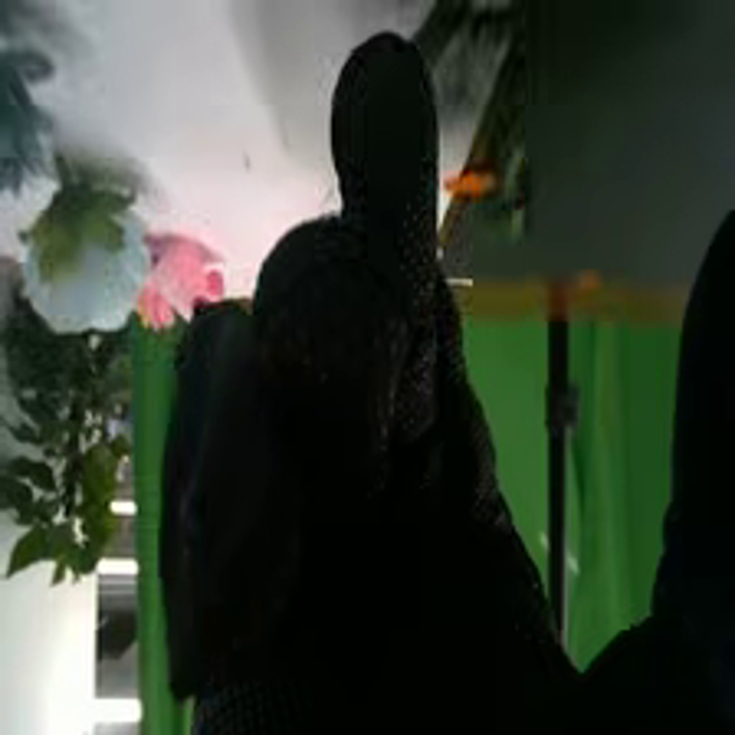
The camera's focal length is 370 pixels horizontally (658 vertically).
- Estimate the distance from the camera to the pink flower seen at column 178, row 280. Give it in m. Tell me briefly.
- Maybe 0.22 m.
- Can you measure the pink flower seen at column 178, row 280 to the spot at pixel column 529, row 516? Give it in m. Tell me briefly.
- Just about 1.24 m.
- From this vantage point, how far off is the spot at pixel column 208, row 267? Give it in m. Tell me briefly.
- Maybe 0.23 m.
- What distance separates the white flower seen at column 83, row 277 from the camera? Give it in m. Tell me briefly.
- Approximately 0.14 m.
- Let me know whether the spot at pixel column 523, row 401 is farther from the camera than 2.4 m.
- nope
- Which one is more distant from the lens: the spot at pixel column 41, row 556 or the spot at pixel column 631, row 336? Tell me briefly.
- The spot at pixel column 41, row 556, by depth.
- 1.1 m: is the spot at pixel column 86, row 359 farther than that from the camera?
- yep
